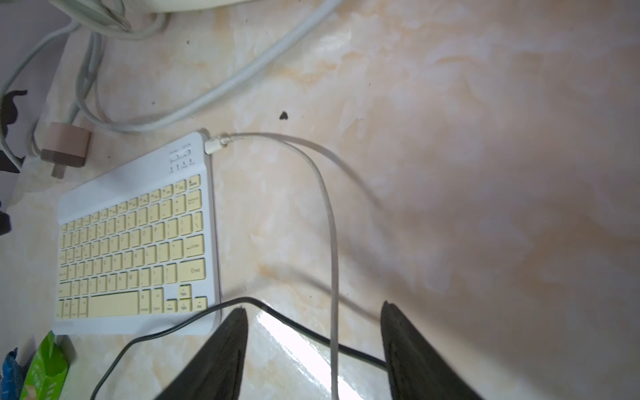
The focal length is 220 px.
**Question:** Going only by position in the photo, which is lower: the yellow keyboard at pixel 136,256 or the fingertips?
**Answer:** the fingertips

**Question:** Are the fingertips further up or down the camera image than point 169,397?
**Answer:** up

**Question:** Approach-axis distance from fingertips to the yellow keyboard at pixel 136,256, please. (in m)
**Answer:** ~0.103m

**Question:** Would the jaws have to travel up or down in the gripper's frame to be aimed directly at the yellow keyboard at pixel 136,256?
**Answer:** down

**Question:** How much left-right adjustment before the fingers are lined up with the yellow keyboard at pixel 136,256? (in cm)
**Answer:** left 17.0cm

